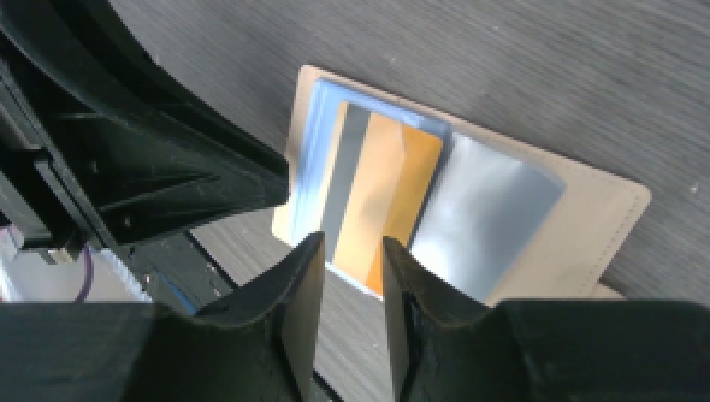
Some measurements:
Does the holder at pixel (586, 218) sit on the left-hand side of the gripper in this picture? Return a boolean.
false

